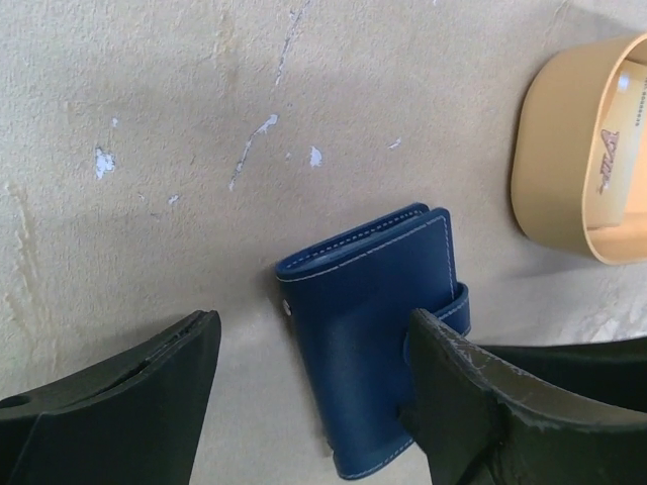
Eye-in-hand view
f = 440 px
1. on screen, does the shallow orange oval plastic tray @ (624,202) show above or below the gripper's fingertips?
Above
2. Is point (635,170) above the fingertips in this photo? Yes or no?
Yes
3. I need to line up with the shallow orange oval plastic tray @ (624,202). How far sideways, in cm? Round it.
right: 17
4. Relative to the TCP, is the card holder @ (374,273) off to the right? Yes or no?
Yes
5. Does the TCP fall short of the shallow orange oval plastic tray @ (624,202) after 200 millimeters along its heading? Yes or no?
No
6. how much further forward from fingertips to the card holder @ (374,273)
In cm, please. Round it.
2
